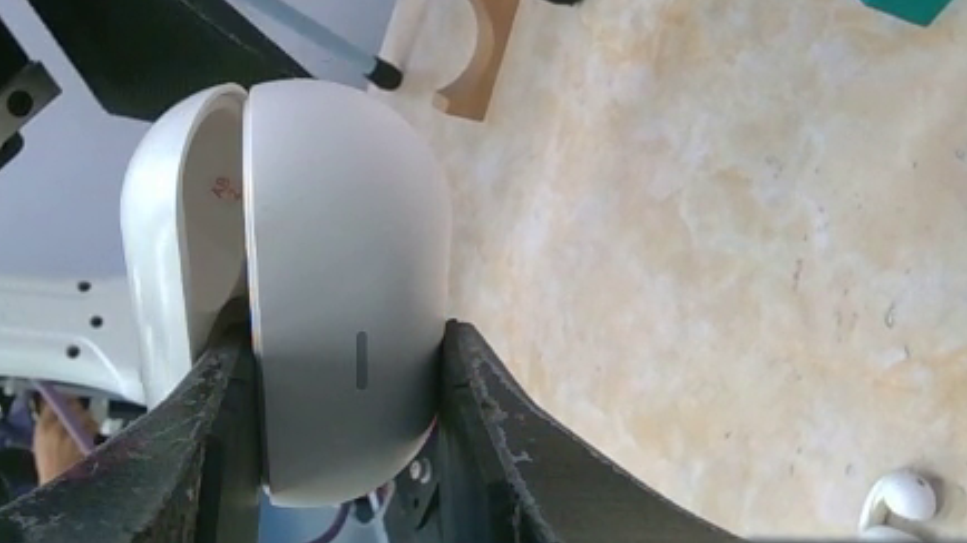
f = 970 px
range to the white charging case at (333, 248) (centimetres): 11.6
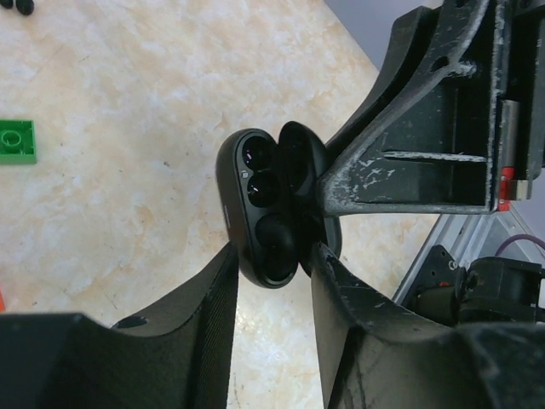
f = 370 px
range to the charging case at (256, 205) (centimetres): 14.9
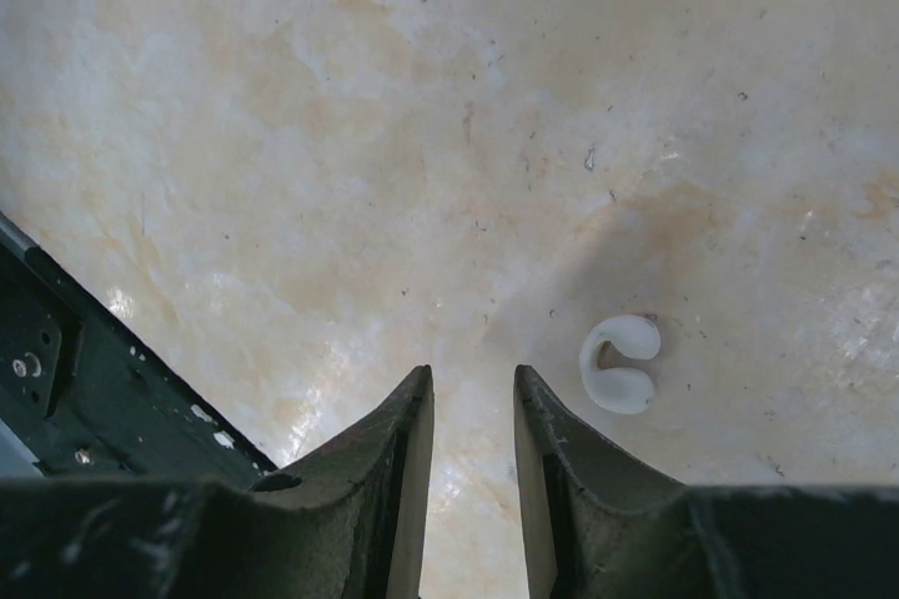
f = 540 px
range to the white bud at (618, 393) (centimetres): 15.6
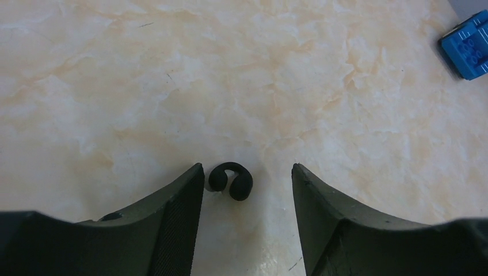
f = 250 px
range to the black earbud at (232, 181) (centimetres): 15.8
